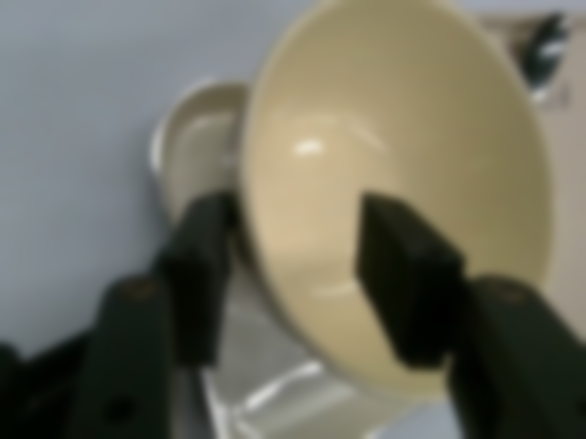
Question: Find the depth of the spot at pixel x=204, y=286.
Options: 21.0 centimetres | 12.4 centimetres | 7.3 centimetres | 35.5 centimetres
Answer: 7.3 centimetres

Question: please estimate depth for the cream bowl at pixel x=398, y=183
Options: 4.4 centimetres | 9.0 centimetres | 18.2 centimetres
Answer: 18.2 centimetres

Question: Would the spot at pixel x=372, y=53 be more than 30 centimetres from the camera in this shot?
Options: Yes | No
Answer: No

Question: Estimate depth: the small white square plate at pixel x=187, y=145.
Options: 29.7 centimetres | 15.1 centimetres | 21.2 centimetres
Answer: 15.1 centimetres

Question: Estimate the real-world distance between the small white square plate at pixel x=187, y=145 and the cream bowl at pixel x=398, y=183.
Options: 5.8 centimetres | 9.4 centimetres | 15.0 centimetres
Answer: 9.4 centimetres

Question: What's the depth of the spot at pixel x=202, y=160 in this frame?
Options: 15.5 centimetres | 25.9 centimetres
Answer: 15.5 centimetres

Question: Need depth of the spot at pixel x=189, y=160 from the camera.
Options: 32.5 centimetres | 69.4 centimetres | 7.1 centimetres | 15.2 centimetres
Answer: 15.2 centimetres

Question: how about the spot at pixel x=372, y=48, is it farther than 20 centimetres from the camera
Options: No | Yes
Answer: No

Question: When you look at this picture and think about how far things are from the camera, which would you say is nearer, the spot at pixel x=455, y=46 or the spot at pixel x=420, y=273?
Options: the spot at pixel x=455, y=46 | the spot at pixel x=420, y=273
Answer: the spot at pixel x=420, y=273

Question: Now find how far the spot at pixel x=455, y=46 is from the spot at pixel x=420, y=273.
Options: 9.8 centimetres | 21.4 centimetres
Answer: 9.8 centimetres

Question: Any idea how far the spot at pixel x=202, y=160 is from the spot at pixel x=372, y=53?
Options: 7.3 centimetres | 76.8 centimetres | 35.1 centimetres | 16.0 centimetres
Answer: 7.3 centimetres

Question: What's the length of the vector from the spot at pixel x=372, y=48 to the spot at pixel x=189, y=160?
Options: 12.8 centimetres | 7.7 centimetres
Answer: 7.7 centimetres

